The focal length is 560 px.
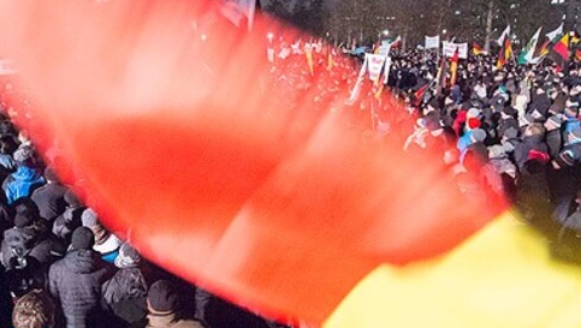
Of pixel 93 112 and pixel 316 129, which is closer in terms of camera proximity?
pixel 93 112

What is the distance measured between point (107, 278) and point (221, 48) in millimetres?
2077

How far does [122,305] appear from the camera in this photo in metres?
4.17

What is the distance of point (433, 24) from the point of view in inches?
2248

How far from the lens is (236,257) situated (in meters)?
5.27

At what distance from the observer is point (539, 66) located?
90.0 ft

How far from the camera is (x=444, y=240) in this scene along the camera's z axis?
5.78m

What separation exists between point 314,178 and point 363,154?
331 centimetres

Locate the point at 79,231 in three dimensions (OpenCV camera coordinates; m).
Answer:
(-1.70, 0.54, 4.40)

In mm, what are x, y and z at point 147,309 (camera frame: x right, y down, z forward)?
(-971, 988, 3688)

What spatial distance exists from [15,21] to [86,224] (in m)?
2.11

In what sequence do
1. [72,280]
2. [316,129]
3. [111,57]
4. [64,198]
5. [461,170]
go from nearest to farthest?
[72,280] → [111,57] → [64,198] → [461,170] → [316,129]

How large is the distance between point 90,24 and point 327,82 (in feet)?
49.6

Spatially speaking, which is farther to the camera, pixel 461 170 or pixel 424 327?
pixel 461 170

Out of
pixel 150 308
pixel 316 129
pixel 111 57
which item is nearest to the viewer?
pixel 150 308

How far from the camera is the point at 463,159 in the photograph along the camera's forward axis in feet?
26.8

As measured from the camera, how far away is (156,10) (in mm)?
4138

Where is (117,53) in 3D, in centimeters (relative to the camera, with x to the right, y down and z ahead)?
(-158, -100, 509)

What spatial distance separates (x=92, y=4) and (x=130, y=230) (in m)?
2.19

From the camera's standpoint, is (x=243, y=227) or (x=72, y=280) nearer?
(x=72, y=280)

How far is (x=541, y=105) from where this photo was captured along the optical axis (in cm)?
1240

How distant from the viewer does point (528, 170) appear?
23.7 ft

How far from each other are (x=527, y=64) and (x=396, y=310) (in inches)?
877
